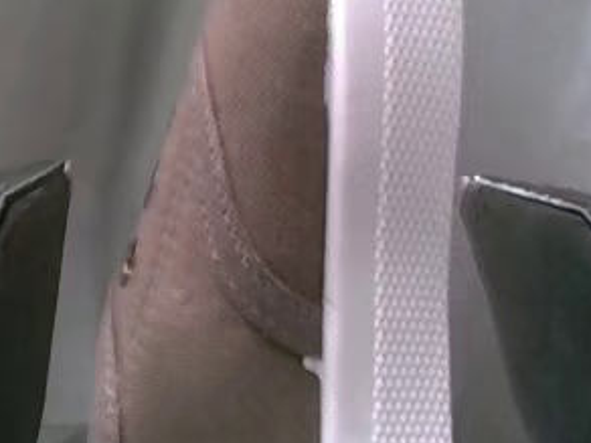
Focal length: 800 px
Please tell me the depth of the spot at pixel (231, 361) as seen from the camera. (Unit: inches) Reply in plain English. The depth of the spot at pixel (231, 361) is 4.7 inches.
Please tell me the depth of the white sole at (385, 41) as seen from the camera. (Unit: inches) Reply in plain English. The depth of the white sole at (385, 41) is 3.9 inches.
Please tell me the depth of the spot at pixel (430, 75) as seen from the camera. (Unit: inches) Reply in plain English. The depth of the spot at pixel (430, 75) is 3.9 inches.
